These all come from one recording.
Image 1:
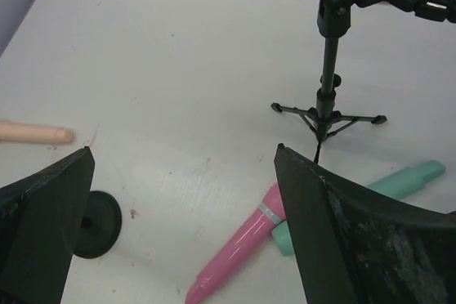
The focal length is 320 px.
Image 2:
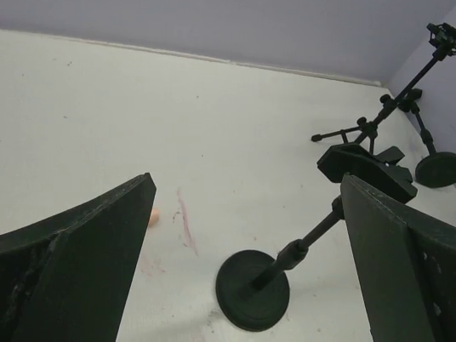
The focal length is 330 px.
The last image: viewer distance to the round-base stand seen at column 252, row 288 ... 46.6 cm.
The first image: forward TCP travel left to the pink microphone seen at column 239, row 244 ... 6.1 cm.
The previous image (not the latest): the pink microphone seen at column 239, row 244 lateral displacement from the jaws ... Right 6.4 cm.
